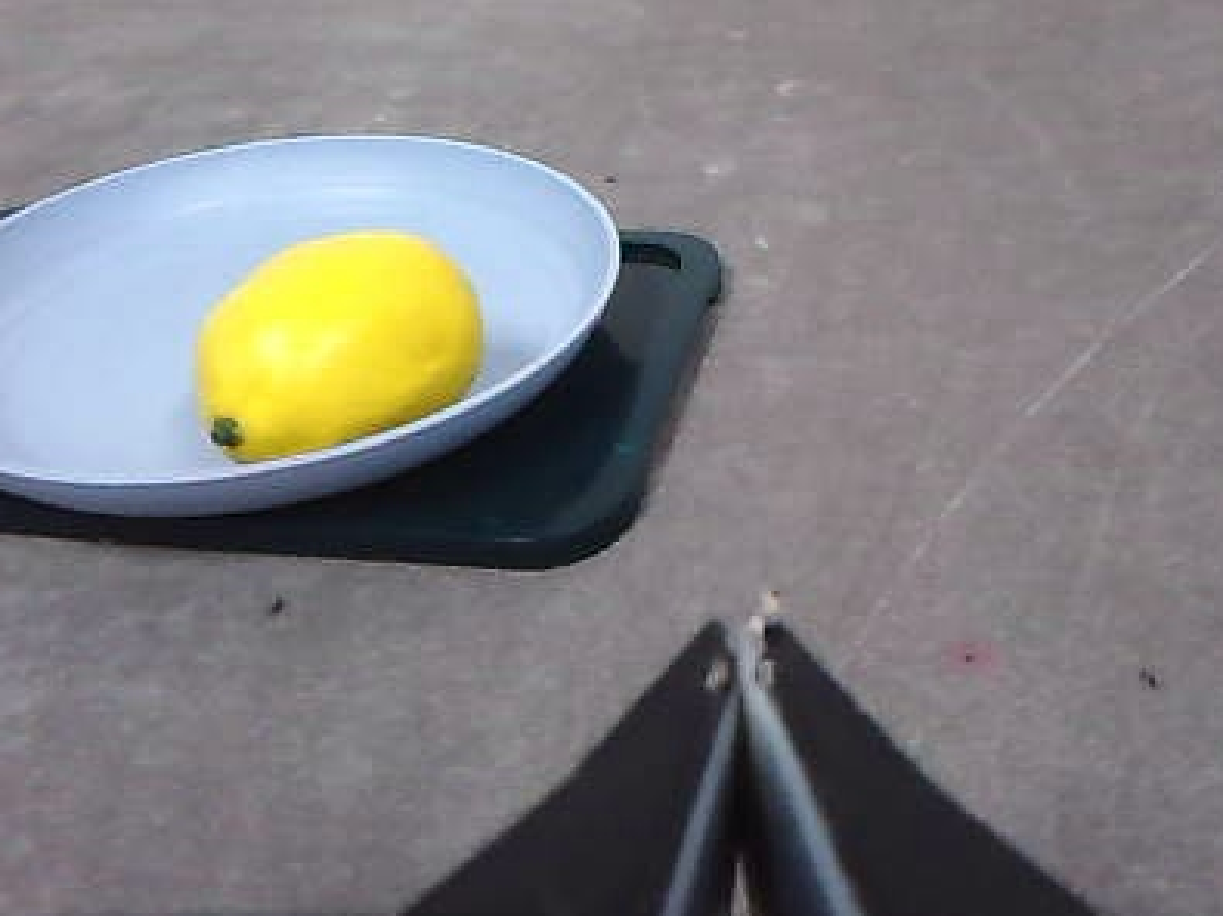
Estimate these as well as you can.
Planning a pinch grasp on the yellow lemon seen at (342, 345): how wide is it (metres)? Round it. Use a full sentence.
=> The yellow lemon seen at (342, 345) measures 0.07 metres across.
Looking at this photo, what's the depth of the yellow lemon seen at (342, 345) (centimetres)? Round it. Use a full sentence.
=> The yellow lemon seen at (342, 345) has a depth from the camera of 32 centimetres.
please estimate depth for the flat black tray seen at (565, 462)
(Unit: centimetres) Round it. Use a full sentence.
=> From where the picture was taken, the flat black tray seen at (565, 462) is about 36 centimetres away.
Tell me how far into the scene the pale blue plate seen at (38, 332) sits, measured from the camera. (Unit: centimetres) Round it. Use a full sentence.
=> The pale blue plate seen at (38, 332) is at a depth of 40 centimetres.
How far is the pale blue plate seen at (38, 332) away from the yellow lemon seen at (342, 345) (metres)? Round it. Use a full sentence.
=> Going straight from the pale blue plate seen at (38, 332) to the yellow lemon seen at (342, 345) covers 0.14 metres.
